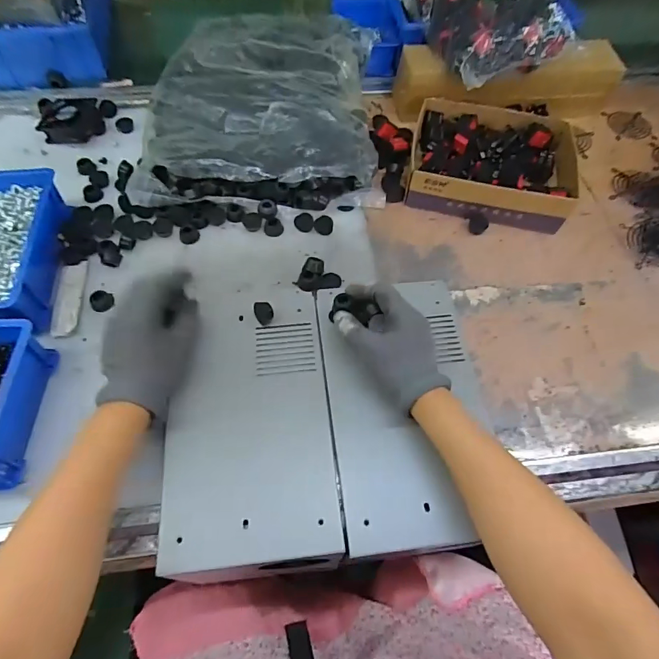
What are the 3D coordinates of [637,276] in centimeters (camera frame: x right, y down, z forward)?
(37.7, -6.5, 53.6)

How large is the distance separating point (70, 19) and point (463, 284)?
67.6 cm

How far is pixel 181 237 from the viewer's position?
0.55 m

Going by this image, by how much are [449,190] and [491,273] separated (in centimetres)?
11.5

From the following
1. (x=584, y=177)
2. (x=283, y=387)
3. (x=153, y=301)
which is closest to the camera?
(x=153, y=301)

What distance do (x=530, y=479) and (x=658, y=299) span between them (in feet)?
1.12

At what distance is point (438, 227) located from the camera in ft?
1.85

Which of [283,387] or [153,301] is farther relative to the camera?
[283,387]

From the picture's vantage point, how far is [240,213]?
566mm

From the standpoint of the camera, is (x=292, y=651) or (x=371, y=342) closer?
(x=371, y=342)

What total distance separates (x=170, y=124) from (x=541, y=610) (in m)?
0.68

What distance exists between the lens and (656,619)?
0.26 metres

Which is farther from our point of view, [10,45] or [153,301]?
[10,45]

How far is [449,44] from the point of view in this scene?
59.0cm

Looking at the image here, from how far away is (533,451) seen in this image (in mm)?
431

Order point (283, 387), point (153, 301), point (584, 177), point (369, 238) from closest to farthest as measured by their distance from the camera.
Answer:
1. point (153, 301)
2. point (283, 387)
3. point (369, 238)
4. point (584, 177)

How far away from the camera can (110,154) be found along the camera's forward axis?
0.61m

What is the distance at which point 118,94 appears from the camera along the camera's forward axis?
2.288ft

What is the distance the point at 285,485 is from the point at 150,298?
208 mm

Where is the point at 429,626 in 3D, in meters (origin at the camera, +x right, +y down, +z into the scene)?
(0.105, 0.313, 0.462)

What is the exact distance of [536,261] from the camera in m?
0.56

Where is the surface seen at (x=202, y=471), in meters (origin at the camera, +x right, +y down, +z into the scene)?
(-0.114, 0.128, 0.394)

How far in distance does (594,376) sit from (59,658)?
0.53 m
